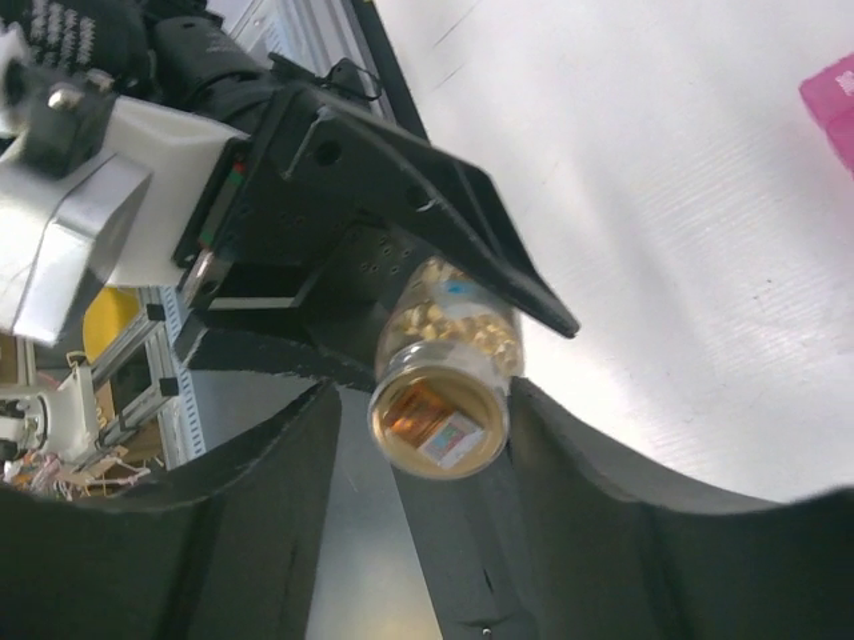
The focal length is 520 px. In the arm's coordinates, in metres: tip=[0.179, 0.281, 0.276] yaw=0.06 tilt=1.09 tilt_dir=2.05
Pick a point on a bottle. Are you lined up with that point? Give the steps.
Bottle: pixel (449, 350)
Where the gripper would land, going straight down: (423, 388)
Offset right in the picture ≈ 0.006 m
Offset up in the picture ≈ 0.012 m
Picture right, in the arm's axes = (cos(yaw), sin(yaw)) = (cos(0.06), sin(0.06)) = (0.998, 0.060)
Picture up, in the arm's axes = (-sin(yaw), cos(yaw)) = (-0.060, 0.998)
Move = offset right · picture right + offset up · picture up = 0.006 · (0.998, 0.060) + 0.012 · (-0.060, 0.998) = (0.005, 0.012) m
New position = tip + move = (0.179, 0.281) + (0.005, 0.012) = (0.184, 0.293) m
Length of the move = √(0.005² + 0.012²) = 0.013 m
Lined up (within 0.02 m)? 0.013 < 0.02, so yes
